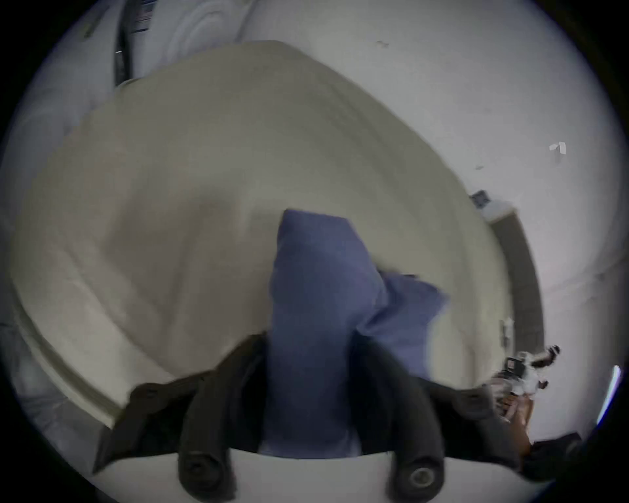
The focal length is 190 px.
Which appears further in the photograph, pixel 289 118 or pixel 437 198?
pixel 437 198

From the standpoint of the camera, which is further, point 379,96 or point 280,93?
point 379,96

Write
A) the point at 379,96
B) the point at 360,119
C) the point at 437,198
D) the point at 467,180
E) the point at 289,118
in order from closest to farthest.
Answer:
the point at 289,118, the point at 360,119, the point at 437,198, the point at 379,96, the point at 467,180

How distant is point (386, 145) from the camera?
38.3 cm

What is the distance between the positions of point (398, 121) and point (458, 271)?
0.70 meters

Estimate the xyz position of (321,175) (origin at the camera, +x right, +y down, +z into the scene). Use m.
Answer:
(0.008, -0.100, 0.229)

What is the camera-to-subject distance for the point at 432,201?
402 millimetres

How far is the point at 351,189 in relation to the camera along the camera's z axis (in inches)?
9.71

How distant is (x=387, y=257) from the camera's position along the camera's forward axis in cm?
23.6

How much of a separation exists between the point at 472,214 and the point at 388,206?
87.0 cm

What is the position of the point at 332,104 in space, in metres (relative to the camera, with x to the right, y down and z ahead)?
(0.040, -0.336, 0.337)

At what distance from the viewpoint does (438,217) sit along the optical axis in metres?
0.39

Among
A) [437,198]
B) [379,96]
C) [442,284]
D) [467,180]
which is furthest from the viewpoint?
[467,180]

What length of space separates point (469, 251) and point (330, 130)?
54.3cm

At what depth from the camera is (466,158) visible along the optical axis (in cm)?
82.2

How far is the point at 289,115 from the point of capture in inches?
9.74

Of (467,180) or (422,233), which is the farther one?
(467,180)

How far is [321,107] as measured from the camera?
0.31m

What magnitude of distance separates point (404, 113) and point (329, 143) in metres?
0.86

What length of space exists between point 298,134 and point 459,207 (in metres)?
0.70

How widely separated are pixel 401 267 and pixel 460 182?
45.65 inches

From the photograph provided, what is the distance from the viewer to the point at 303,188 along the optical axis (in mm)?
208

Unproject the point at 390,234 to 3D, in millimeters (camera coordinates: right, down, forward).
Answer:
(109, -25, 256)
